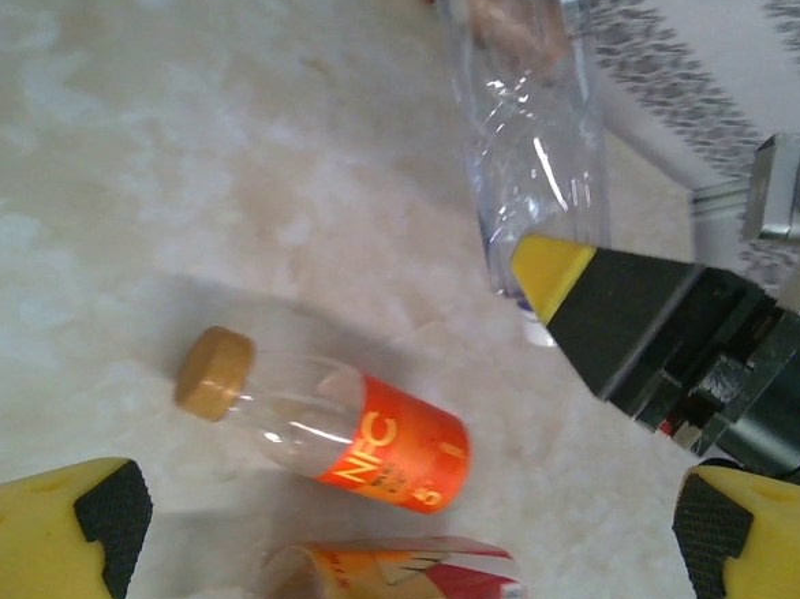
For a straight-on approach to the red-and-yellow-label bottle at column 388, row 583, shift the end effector 0.4 inches to the left and 6.3 inches down.
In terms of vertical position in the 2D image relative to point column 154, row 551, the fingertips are further up.
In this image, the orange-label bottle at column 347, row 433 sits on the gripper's left.
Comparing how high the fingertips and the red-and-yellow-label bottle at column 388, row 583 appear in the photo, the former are higher.
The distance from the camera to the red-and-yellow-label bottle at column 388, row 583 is 9.8 inches.
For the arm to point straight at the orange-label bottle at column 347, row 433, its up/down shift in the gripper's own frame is 3.8 inches down.
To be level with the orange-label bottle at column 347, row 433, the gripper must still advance 5.0 inches.
